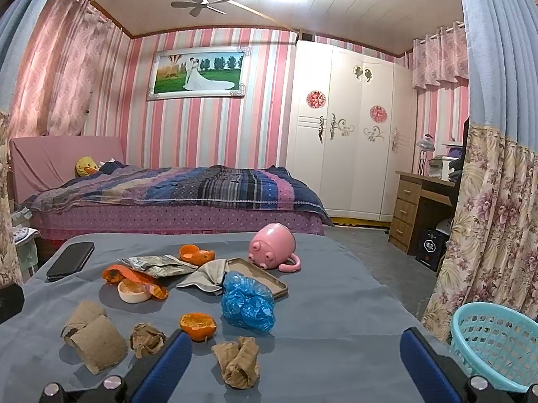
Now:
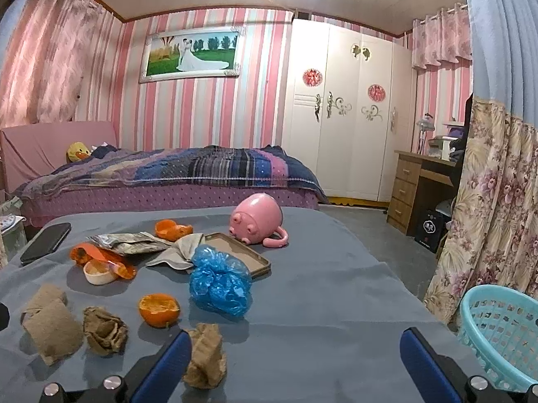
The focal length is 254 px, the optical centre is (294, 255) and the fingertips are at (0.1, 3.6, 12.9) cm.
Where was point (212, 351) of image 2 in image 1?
[253, 358]
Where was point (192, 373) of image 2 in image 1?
[235, 375]
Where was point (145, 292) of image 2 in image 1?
[182, 311]
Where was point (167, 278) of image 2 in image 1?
[197, 298]
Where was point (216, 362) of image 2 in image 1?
[253, 367]
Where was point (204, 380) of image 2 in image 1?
[245, 381]
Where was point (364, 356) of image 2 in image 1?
[370, 364]
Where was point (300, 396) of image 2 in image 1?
[319, 393]
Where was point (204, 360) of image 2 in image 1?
[246, 365]
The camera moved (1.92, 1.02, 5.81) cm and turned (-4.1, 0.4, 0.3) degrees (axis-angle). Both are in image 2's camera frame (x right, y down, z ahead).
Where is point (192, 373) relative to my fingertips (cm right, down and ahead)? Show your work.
Match in image 1: (235, 375)
Lens distortion: too large to triangulate
Estimated depth ≈ 16.1 cm
Right of the camera ≈ -7.5 cm
Down from the camera ≈ 8.7 cm
Offset = (right, down, depth) - fingertips = (-7.5, 8.7, 16.1) - (0.1, 3.6, 12.9) = (-7.6, 5.1, 3.2) cm
Would closing now pinch that exact spot? no
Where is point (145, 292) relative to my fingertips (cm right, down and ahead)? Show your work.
Match in image 1: (182, 311)
Lens distortion: too large to triangulate
Estimated depth ≈ 27.0 cm
Right of the camera ≈ -18.2 cm
Down from the camera ≈ 4.6 cm
Offset = (right, down, depth) - fingertips = (-18.2, 4.6, 27.0) - (0.1, 3.6, 12.9) = (-18.3, 1.0, 14.1) cm
Would closing now pinch that exact spot? no
